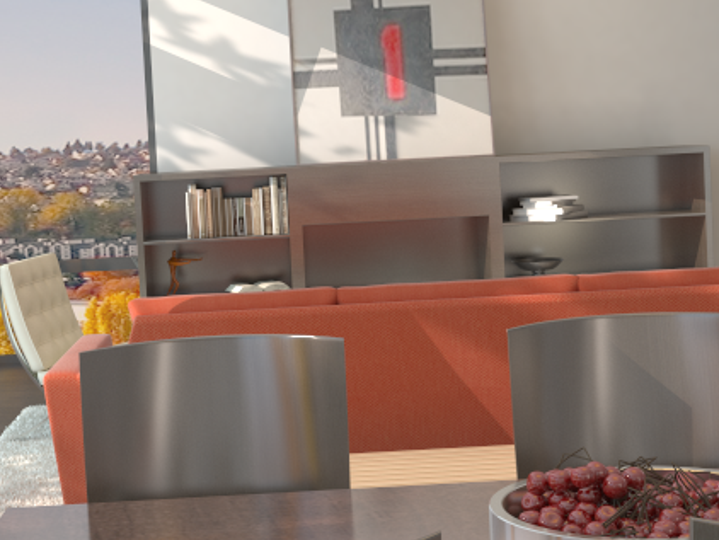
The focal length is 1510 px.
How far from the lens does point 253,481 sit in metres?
2.79

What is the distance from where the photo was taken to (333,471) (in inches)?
107

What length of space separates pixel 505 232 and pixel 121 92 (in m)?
2.56

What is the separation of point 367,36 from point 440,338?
477 cm

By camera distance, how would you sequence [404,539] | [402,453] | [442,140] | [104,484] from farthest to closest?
[442,140]
[402,453]
[104,484]
[404,539]

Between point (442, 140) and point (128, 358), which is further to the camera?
point (442, 140)

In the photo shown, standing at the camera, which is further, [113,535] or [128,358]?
[128,358]

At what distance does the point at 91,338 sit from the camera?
217 inches

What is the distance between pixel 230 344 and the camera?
111 inches

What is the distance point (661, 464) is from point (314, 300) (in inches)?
81.6

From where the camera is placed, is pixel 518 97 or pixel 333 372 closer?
pixel 333 372

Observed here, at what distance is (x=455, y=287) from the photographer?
4.80 meters

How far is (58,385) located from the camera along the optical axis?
4694mm

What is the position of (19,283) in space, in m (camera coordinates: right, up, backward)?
(-1.54, -0.06, -6.80)

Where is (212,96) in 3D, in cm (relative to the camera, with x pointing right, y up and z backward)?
(-93, 109, -942)

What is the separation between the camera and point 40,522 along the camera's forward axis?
2.51 m

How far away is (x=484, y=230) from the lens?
8.92m

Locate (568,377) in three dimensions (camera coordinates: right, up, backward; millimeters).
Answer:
(385, -198, -2815)

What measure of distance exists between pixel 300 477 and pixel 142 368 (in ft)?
1.15

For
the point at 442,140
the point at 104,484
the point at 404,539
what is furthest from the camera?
the point at 442,140

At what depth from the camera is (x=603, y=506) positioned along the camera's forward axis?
2050 mm

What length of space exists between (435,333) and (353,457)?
1.53 ft

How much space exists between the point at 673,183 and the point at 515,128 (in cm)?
104
